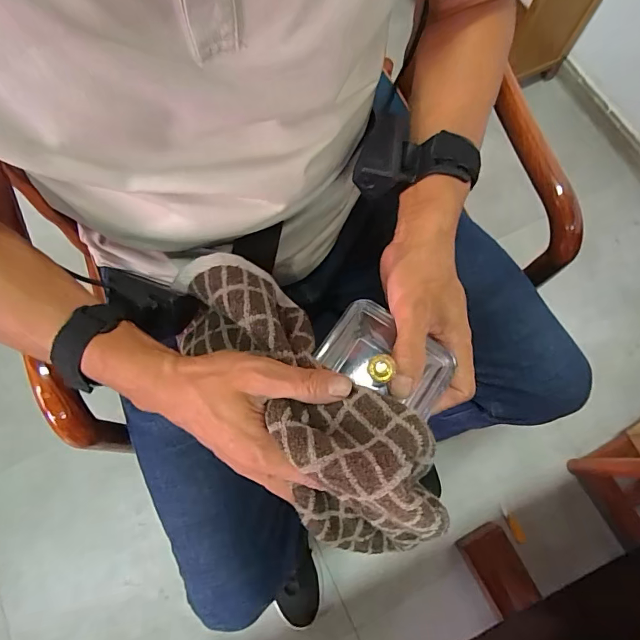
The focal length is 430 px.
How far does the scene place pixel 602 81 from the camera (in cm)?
112.6

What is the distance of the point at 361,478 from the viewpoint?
0.759 feet

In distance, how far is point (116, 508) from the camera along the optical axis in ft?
2.993

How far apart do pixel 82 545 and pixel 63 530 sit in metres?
0.050

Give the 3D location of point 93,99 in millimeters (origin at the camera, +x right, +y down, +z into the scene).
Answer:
(-117, -114, 221)

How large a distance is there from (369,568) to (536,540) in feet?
1.148

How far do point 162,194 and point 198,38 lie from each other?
109 mm

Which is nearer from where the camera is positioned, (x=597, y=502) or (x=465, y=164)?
(x=465, y=164)

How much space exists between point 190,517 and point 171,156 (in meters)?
0.336

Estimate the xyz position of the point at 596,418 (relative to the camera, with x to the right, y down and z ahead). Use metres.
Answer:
(0.627, 0.224, 0.967)

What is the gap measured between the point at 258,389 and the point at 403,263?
0.131 m

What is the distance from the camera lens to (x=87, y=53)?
0.198 meters

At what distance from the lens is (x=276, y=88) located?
25.8 centimetres

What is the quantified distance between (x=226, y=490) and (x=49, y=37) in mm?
377

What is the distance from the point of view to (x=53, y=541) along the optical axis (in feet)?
2.865

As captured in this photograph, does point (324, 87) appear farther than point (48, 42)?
Yes

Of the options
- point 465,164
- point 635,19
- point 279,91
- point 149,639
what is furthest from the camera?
point 635,19

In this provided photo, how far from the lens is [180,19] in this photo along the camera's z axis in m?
0.205

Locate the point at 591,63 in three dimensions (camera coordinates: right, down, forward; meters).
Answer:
(0.717, -0.676, 1.125)

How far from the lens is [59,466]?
0.927 meters

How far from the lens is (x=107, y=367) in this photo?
0.280 m

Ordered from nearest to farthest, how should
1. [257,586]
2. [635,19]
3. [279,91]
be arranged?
[279,91]
[257,586]
[635,19]

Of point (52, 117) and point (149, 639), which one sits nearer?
point (52, 117)
